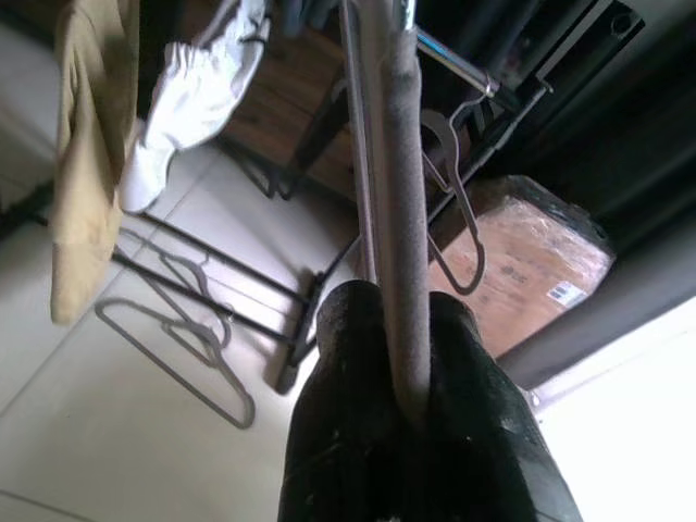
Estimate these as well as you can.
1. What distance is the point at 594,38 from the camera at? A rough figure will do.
Close to 100 cm.
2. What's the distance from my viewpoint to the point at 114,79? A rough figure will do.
About 53 cm from the camera.
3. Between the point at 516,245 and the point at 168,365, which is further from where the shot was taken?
The point at 516,245 is more distant.
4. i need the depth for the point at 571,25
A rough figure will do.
About 104 cm.
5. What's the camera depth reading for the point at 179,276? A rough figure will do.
Maybe 101 cm.
